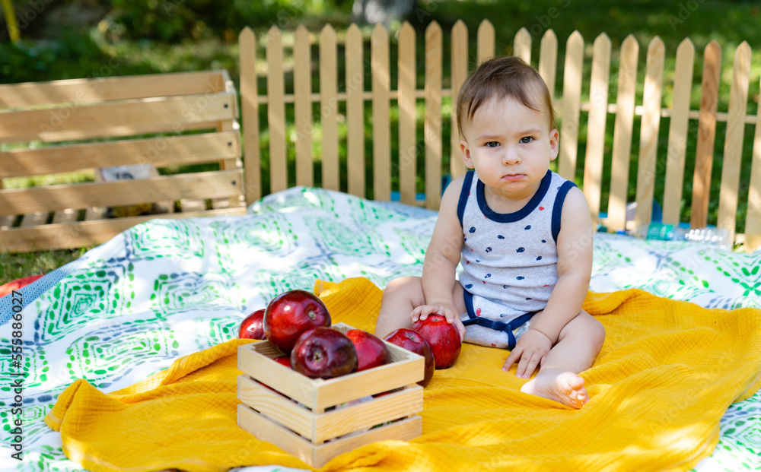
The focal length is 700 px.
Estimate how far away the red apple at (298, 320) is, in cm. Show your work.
Endpoints: (266, 337), (320, 299)
Physical span ≈ 20.6 cm
Apparent span = √((320 - 266)² + (337 - 299)²) = 66 px
Distance from the camera = focal length · physical span / apparent span = 700 · 20.6 / 66 = 218.5 cm
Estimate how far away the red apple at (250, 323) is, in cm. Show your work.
Endpoints: (260, 309), (260, 339)
Physical span ≈ 12.0 cm
Apparent span = 339 - 309 = 30 px
Distance from the camera = focal length · physical span / apparent span = 700 · 12.0 / 30 = 280.0 cm
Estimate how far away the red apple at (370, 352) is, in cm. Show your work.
Endpoints: (353, 328), (365, 369)
Physical span ≈ 13.1 cm
Apparent span = √((365 - 353)² + (369 - 328)²) = 43 px
Distance from the camera = focal length · physical span / apparent span = 700 · 13.1 / 43 = 213.3 cm
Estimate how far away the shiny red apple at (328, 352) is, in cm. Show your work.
Endpoints: (290, 356), (357, 356)
Physical span ≈ 19.1 cm
Apparent span = 357 - 290 = 67 px
Distance from the camera = focal length · physical span / apparent span = 700 · 19.1 / 67 = 199.6 cm
